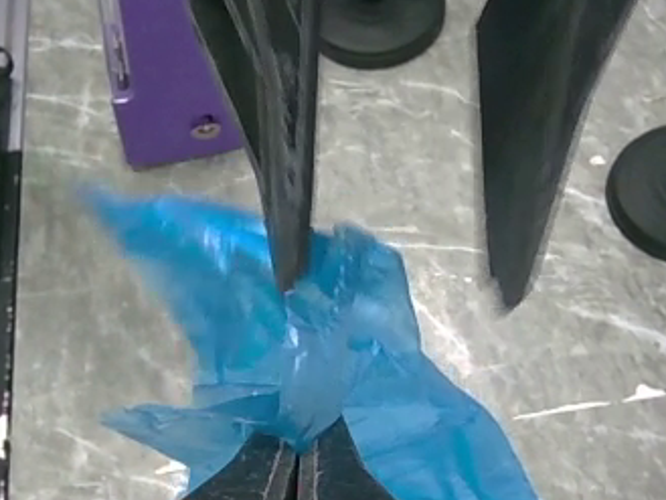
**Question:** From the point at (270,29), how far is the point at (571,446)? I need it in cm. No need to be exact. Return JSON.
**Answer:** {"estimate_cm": 42}

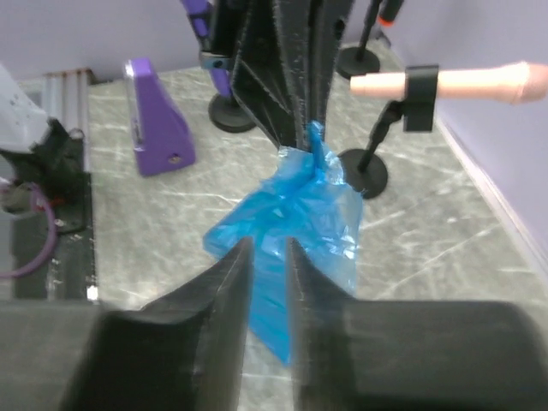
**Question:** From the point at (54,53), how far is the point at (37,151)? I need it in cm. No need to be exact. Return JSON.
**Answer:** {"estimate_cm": 35}

